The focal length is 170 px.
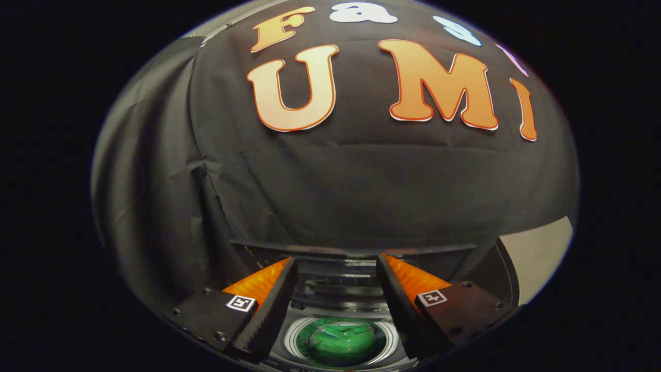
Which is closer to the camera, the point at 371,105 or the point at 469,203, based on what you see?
the point at 371,105

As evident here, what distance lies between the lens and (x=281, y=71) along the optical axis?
381 mm

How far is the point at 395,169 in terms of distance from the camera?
474 millimetres

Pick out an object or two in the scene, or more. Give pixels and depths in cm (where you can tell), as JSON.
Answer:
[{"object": "black cloth wall", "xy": [335, 180], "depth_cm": 54.4}, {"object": "washing machine", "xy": [289, 339]}]

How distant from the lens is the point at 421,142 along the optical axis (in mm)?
414

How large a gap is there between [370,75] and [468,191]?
52.6 cm

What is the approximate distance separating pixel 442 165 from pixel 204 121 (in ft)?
2.933

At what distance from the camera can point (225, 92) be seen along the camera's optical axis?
0.439m

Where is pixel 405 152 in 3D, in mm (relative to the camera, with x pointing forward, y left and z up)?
(442, -202, 120)

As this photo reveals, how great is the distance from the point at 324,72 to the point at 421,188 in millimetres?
508

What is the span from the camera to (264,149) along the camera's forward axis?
1.815 feet

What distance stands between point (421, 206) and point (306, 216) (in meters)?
0.441

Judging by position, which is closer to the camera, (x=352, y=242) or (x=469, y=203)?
(x=469, y=203)

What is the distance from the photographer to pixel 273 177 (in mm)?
605

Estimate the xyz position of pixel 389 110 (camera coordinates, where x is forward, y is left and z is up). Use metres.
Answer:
(0.390, -0.149, 0.247)

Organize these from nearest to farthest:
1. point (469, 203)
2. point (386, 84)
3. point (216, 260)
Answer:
point (386, 84)
point (469, 203)
point (216, 260)

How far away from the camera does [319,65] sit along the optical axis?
0.355m

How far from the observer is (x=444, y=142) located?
0.393 meters
